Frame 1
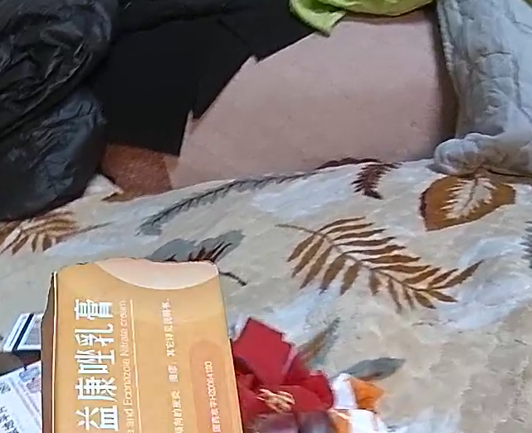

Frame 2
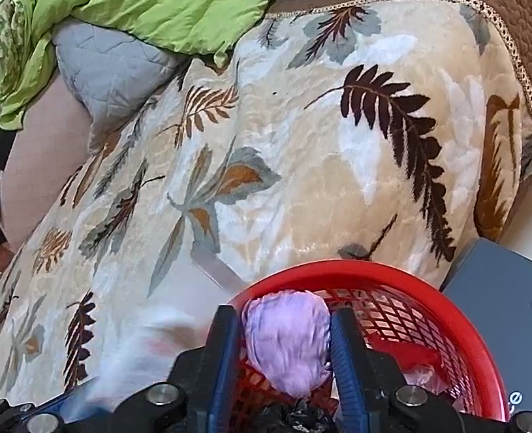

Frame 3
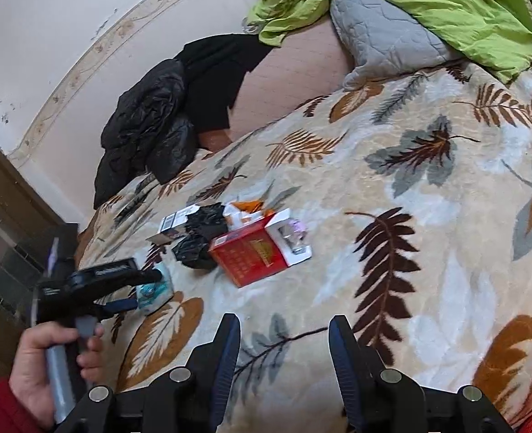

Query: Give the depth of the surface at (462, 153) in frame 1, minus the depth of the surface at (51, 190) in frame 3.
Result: -52.5 cm
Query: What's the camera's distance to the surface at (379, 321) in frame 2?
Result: 23.1 cm
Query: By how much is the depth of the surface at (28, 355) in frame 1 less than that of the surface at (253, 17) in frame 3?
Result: 38.2 cm
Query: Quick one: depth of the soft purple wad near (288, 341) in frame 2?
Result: 11.6 cm
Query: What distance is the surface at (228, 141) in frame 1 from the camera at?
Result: 65.0 cm
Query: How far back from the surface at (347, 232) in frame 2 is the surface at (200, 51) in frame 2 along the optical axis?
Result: 34.6 cm
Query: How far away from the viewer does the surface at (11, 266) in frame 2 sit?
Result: 75.6 cm
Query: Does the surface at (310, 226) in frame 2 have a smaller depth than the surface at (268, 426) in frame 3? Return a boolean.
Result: False
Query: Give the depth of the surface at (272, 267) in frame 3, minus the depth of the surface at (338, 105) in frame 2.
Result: -4.8 cm
